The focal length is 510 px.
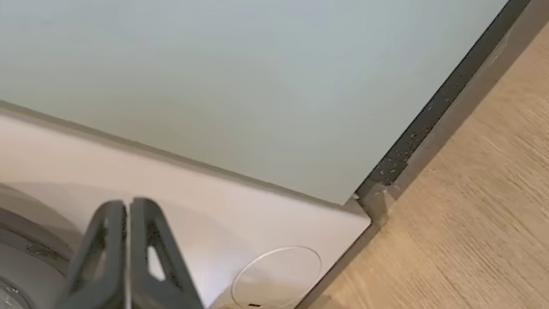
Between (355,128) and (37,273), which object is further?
(355,128)

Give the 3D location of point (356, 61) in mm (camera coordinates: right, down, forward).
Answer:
(68, -85, 507)

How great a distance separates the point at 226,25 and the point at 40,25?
0.150 meters

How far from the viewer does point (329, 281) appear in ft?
2.356

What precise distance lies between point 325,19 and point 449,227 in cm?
28.7

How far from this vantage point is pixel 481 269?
57.9 cm

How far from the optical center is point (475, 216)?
23.70 inches

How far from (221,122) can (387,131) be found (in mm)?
184

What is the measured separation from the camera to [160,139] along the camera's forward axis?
46.4 cm

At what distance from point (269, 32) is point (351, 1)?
7.4cm

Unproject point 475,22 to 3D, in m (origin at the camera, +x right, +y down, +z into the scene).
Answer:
(0.176, -0.120, 0.537)

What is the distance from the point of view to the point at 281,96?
494mm

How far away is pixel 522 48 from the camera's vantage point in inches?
24.29

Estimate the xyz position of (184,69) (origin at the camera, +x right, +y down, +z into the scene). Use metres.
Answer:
(-0.078, -0.074, 0.437)

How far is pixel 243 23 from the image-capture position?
436 mm

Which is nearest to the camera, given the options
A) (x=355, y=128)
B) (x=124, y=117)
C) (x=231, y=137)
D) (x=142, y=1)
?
(x=142, y=1)

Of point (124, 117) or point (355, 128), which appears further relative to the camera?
point (355, 128)

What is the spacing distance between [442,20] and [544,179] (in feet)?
0.606

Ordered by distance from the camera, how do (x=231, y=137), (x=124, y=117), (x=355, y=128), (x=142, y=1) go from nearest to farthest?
(x=142, y=1) < (x=124, y=117) < (x=231, y=137) < (x=355, y=128)

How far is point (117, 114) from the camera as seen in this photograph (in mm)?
432

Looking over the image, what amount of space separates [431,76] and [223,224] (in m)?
0.249

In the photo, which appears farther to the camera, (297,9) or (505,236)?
(505,236)

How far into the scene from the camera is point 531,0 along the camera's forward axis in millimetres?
567
